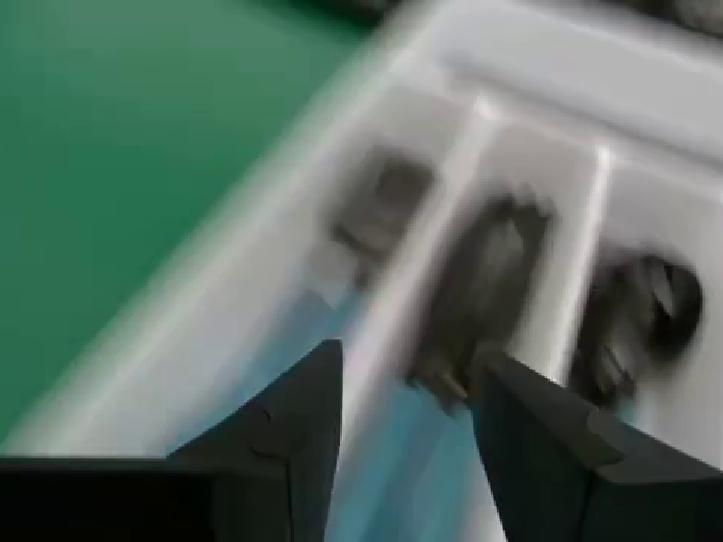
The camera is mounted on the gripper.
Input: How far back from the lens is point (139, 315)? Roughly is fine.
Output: ~192 mm
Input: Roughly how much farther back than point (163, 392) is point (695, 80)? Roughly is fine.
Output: ~142 mm
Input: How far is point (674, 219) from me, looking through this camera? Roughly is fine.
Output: ~225 mm
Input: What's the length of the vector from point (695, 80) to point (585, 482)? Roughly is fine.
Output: ~335 mm
